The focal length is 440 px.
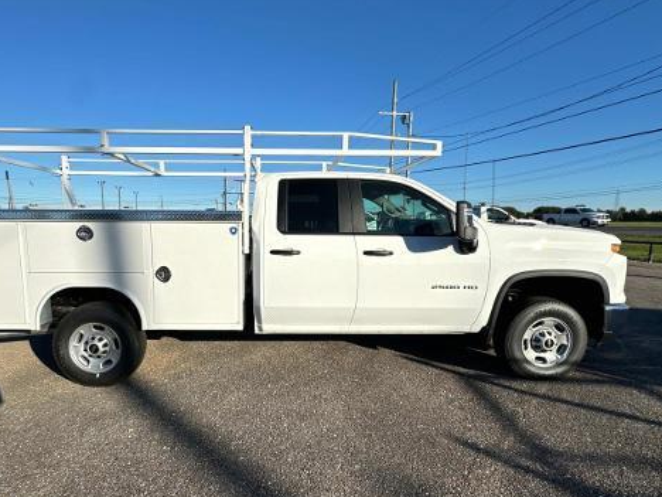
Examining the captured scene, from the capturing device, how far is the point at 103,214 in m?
3.80

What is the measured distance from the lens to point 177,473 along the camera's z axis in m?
2.67

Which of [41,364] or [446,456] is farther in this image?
[41,364]

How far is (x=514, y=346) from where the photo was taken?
4.47m

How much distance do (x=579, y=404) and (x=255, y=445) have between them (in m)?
2.84

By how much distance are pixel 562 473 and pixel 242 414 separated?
89.7 inches

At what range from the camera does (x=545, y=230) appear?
14.9 ft

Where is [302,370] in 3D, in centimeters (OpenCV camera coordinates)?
(-31, 126, 452)

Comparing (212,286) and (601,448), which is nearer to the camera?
(601,448)

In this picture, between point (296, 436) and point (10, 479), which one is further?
point (296, 436)

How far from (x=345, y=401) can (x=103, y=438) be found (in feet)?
6.43

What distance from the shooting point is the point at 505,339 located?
448 cm

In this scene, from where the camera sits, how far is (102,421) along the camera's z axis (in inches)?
130

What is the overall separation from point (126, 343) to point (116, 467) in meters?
1.43

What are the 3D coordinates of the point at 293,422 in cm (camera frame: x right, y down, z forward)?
(-30, 138, 343)

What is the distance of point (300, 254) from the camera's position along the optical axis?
13.5 ft

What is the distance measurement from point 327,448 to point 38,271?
2.98m

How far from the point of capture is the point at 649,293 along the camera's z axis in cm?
975

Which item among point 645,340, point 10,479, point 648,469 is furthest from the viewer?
point 645,340

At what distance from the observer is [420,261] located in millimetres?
4265

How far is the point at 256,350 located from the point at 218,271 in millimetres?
1400

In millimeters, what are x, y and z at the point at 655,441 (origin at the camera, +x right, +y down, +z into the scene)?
(2350, 1415, 3433)

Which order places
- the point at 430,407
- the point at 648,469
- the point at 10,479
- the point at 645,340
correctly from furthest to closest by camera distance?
1. the point at 645,340
2. the point at 430,407
3. the point at 648,469
4. the point at 10,479
